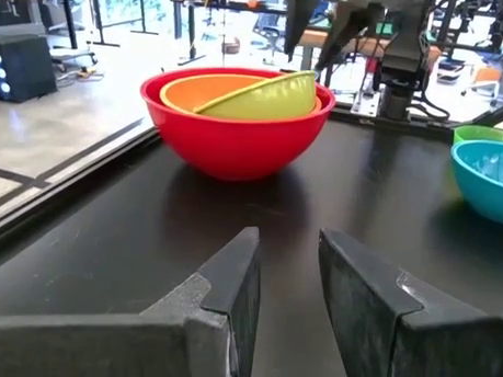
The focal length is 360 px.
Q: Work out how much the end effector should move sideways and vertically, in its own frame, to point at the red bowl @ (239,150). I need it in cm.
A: 3.0 centimetres to the left and 4.8 centimetres down
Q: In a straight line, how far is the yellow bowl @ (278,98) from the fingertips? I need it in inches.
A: approx. 12.8 inches
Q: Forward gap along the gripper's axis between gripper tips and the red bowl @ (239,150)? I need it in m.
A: approx. 0.292 metres
